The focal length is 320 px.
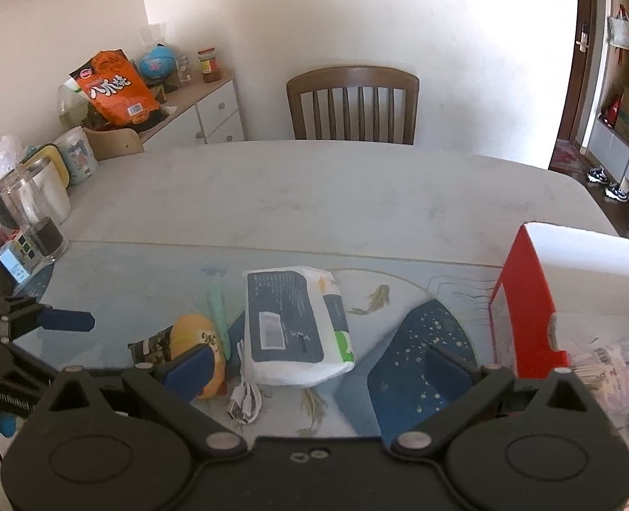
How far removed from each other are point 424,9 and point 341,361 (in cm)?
110.5

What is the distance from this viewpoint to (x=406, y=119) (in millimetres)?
1044

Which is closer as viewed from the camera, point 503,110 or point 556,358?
point 556,358

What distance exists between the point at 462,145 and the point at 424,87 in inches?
10.81

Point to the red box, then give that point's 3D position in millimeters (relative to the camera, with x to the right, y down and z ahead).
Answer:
(530,314), at (157, 41, 196)

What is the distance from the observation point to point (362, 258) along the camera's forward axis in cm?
36.5

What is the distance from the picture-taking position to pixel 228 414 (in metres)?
0.246

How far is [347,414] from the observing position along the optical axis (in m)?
0.240

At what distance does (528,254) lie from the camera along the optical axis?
8.29 inches

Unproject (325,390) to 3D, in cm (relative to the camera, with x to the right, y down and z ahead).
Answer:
(0.9, 11.3, 25.7)

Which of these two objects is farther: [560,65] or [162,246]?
[560,65]

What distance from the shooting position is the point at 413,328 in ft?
0.959

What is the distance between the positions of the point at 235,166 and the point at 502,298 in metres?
0.470

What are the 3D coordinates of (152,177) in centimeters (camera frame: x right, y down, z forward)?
(-31.9, -15.7, 57.7)

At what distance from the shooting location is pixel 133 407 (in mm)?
75

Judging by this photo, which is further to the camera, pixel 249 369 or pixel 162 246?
pixel 162 246

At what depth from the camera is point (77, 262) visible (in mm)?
420

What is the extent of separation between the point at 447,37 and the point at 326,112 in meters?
0.515
